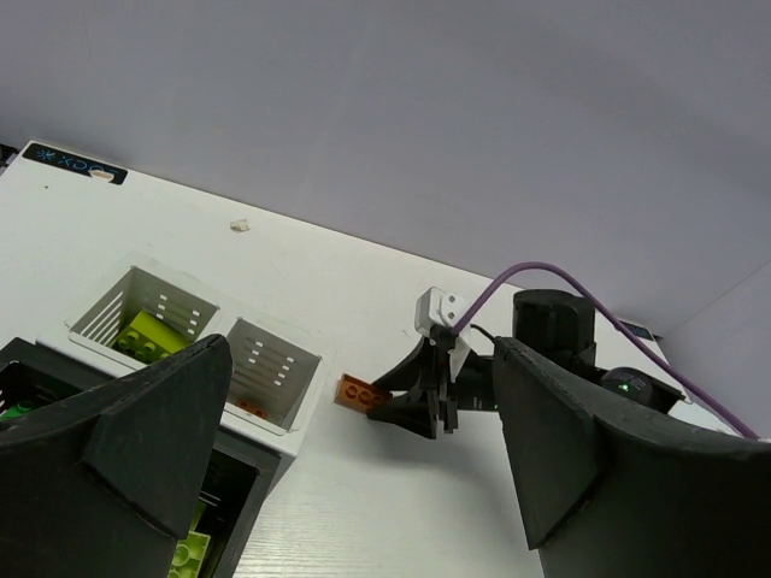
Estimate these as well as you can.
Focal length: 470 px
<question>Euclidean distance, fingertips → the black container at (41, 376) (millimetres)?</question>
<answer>253</answer>
